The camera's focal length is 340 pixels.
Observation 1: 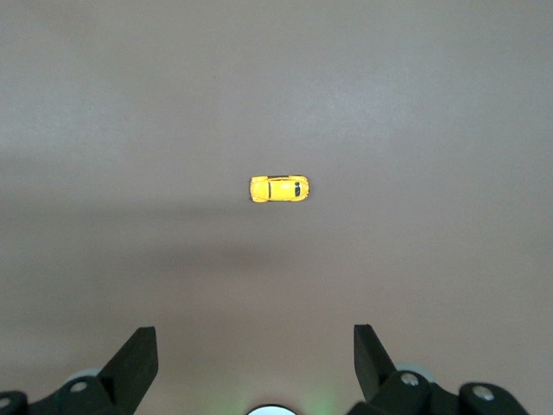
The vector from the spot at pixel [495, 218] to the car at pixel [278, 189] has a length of 40.4cm.
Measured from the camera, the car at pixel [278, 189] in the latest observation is 58.3cm away.
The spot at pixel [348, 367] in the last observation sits 68.0cm from the camera.
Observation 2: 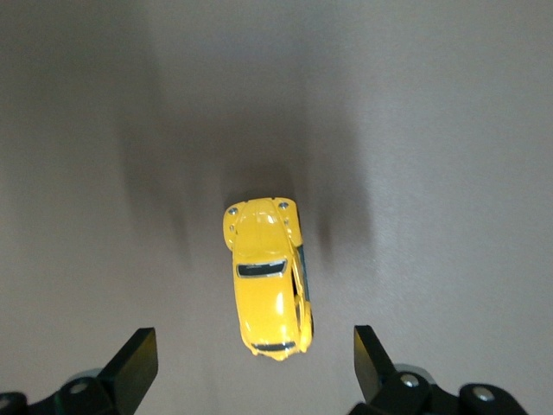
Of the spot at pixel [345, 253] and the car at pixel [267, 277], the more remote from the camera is the spot at pixel [345, 253].
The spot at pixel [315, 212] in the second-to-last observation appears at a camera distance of 63.2cm.
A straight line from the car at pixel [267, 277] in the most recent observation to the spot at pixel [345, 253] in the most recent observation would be 6.4cm long.
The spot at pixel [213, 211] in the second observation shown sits 22.3cm from the camera.
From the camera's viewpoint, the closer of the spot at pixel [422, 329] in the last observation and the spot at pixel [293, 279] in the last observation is the spot at pixel [293, 279] in the last observation.
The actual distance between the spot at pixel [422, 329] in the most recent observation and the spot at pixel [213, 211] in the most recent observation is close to 15.9cm.
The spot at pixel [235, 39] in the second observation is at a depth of 20.4cm.
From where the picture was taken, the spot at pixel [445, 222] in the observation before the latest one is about 61.8cm away.
